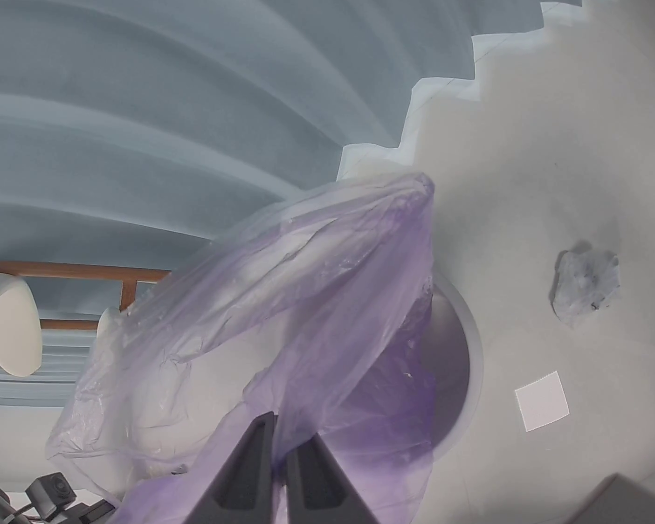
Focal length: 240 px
Find the depth of the spot at 274,114. (in millimeters) Leave out the unit. 377
what is distance between the spot at 495,341 and the spot at 301,108
(in millimeters) Leave out the unit. 508
How much distance separates the camera from the spot at 378,162 in millimeters? Leave out the unit. 507
What is the depth value of the spot at 233,204 in millimeters? Leave out the unit. 490
Estimate the distance that separates the spot at 378,162 and the spot at 225,143. (in millimeters) Leave out the unit. 315
Given the spot at 192,224 and the spot at 495,341, return the one farther from the camera. spot at 192,224
How far back from the lens is the spot at 301,108 in millimeters? Leave out the unit. 411
Depth reading at the spot at 225,143 in millimeters? Leave out the unit. 334
